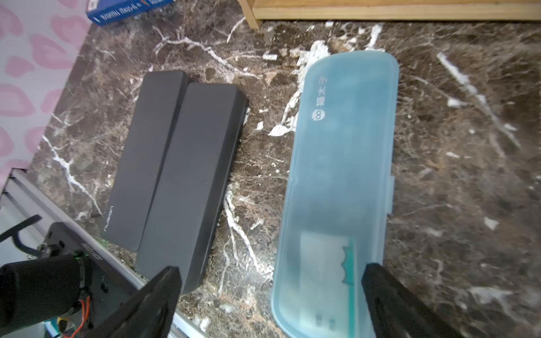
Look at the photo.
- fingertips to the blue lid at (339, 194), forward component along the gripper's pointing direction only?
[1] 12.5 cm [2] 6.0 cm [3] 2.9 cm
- [2]
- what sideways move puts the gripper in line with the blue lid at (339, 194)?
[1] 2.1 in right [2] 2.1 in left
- [1]
